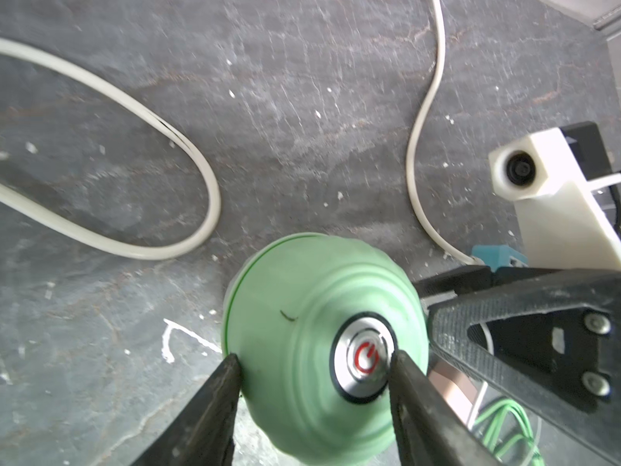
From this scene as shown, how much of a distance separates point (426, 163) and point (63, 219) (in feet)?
0.965

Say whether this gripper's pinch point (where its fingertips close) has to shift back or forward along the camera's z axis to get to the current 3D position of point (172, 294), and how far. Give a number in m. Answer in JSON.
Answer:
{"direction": "forward", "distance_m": 0.077}

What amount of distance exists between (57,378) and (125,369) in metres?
0.031

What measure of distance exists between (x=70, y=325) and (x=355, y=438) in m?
0.165

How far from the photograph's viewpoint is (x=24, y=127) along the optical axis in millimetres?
152

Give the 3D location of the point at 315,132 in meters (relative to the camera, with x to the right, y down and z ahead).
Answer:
(0.005, -0.082, 0.222)

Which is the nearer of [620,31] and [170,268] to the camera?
[170,268]

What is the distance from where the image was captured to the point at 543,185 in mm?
138

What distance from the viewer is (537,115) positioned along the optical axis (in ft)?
1.182

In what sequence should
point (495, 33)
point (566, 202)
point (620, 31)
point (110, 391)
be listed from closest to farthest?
point (566, 202)
point (110, 391)
point (495, 33)
point (620, 31)

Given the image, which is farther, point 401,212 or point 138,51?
point 401,212

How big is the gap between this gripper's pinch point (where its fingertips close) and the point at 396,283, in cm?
4.4

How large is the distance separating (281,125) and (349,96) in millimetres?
76

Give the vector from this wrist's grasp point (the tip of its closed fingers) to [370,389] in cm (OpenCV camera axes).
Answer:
(2.0, 0.7, 0.0)

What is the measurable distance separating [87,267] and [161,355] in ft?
0.217

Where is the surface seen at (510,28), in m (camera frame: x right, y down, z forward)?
(0.286, -0.273, 0.355)

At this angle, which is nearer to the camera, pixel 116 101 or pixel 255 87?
pixel 116 101

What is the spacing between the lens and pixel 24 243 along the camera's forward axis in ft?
0.489

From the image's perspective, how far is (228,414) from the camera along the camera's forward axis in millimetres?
85

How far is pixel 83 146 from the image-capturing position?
16.2 centimetres

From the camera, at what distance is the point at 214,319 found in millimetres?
182

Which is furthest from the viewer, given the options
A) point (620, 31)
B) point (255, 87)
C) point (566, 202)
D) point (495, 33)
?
point (620, 31)

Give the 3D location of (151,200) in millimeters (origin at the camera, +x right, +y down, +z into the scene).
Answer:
(-104, -21, 173)

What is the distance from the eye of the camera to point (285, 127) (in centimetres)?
21.2

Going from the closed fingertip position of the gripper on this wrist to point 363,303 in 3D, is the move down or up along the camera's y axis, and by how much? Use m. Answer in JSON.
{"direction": "up", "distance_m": 0.023}

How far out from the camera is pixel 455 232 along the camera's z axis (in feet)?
0.909

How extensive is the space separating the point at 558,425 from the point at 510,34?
45.6 centimetres
